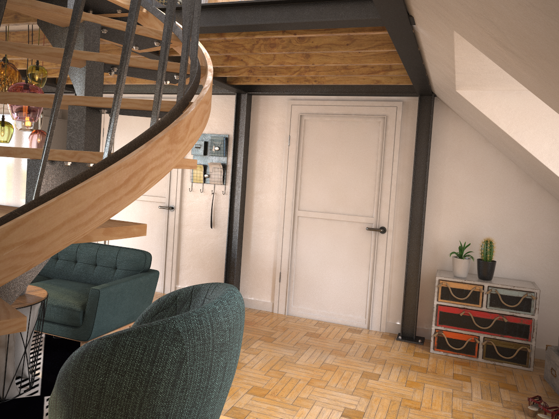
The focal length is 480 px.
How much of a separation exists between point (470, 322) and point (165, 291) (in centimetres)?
337

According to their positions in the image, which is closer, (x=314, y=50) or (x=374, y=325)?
(x=314, y=50)

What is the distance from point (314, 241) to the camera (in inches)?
201

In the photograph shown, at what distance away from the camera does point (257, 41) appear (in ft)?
11.4

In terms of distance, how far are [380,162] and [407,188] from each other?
1.21 feet

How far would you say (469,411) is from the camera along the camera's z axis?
129 inches

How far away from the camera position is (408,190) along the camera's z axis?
15.6 feet

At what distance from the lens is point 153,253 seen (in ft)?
19.0

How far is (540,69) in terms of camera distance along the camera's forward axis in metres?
1.63

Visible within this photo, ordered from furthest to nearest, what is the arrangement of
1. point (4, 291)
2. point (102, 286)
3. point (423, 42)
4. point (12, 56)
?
point (12, 56) → point (102, 286) → point (423, 42) → point (4, 291)

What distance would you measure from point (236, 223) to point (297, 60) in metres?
2.16

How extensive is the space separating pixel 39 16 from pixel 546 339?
465 cm

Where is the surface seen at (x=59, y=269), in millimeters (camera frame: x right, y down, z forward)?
(-2007, 737, 4407)

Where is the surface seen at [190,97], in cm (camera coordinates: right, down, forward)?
(-36, -37, 196)

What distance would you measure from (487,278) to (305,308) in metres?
1.85

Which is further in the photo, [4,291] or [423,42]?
[423,42]

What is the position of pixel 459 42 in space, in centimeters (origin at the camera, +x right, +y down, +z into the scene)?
(84, -68, 224)

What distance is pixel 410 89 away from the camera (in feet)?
15.3

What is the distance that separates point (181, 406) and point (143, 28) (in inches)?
72.4

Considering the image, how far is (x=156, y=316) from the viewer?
8.83ft

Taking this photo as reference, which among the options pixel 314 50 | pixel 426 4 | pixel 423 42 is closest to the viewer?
pixel 426 4

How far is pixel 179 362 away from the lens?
76.2 inches

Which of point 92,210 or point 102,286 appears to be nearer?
point 92,210
